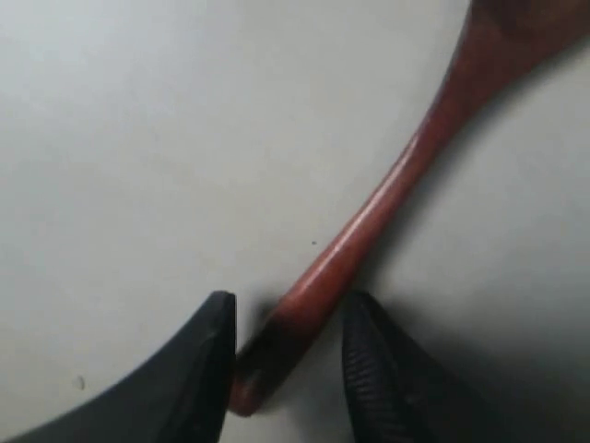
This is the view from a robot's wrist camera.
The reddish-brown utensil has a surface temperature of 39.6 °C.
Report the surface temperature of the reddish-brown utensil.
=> The surface temperature of the reddish-brown utensil is 39.6 °C.
Identify whether the end effector should move up or down in the wrist image to point at the spoon at x=369, y=222.
=> In the picture, up.
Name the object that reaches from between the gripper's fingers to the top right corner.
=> A reddish-brown spoon
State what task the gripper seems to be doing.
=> The gripper seems to be picking up or putting down a reddish-brown spoon.
The spoon at x=369, y=222, left or right of the fingertips, and how much (m)?
=> 0.020 meters to the right, more or less.
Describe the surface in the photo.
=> A plain, off-white flat surface
